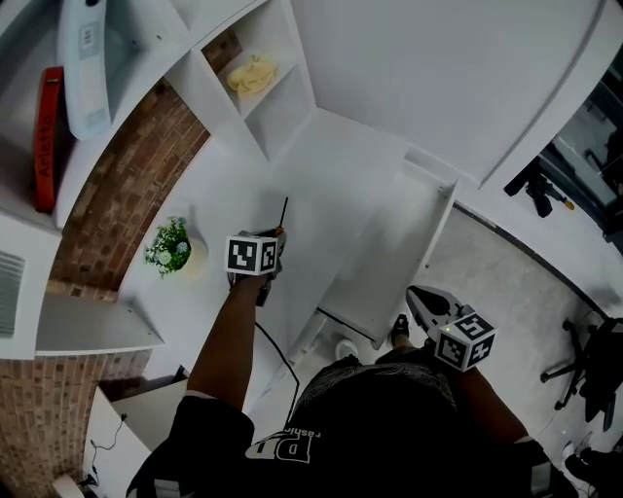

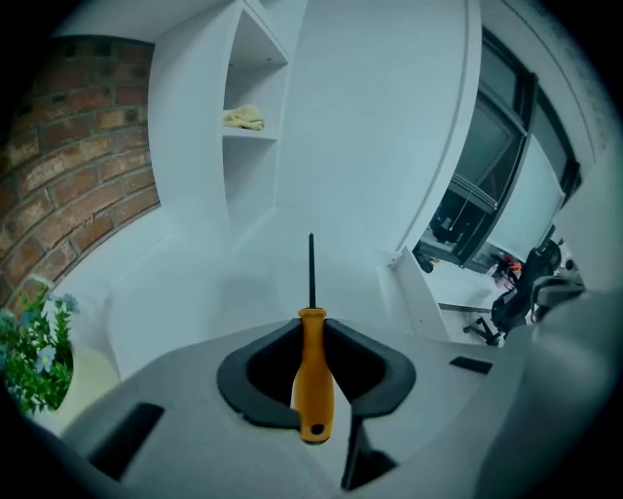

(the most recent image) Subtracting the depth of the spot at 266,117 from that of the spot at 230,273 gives -3.0 inches.
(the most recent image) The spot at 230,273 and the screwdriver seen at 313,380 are 9.9 inches apart.
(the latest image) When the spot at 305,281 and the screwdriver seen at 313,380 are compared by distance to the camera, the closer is the screwdriver seen at 313,380.
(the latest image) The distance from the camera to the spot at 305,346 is 3.8 inches.
